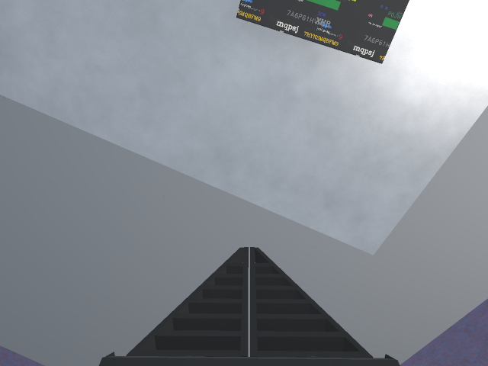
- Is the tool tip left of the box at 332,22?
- Yep.
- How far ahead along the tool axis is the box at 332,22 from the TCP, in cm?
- Close to 16 centimetres.
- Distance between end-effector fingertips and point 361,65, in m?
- That's about 0.29 metres.
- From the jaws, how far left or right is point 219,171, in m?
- Something like 0.04 metres left.
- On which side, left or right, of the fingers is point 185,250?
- Left, I think.
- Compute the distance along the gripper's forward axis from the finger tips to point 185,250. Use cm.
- Still 26 centimetres.
